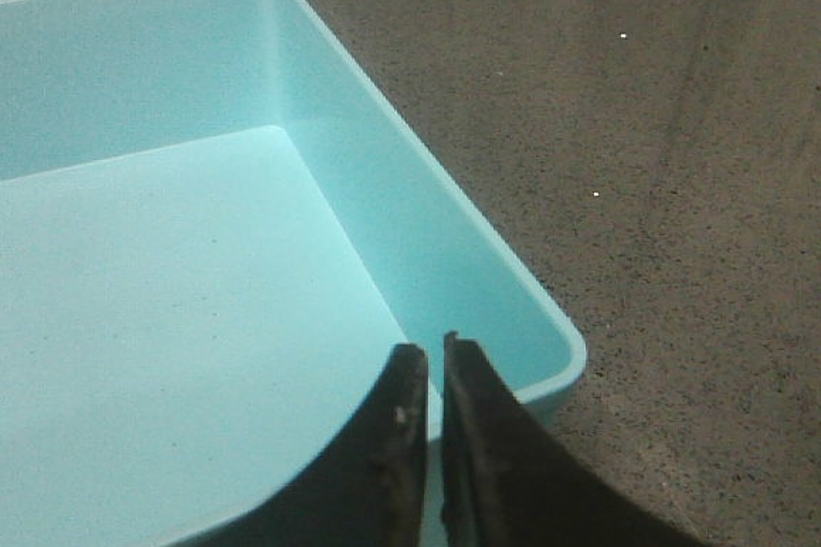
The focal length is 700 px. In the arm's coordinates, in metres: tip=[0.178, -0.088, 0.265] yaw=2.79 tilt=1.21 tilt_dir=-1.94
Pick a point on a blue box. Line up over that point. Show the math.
Blue box: pixel (220, 227)
Spot straight below the gripper: below the image
Offset right in the image ≈ -0.099 m
Offset up in the image ≈ 0.215 m
Image right, in the arm's axes = (cos(yaw), sin(yaw)) = (cos(2.79), sin(2.79)) = (-0.939, 0.344)
Image up, in the arm's axes = (-sin(yaw), cos(yaw)) = (-0.344, -0.939)
Move = offset right × image right + offset up × image up = -0.099 × (-0.939, 0.344) + 0.215 × (-0.344, -0.939) = (0.019, -0.236) m
New position = tip + move = (0.178, -0.088) + (0.019, -0.236) = (0.197, -0.324) m
Length of the move = √(0.019² + (-0.236)²) = 0.237 m
Lined up before the move (within 0.02 m)? 0.237 ≥ 0.02, so no
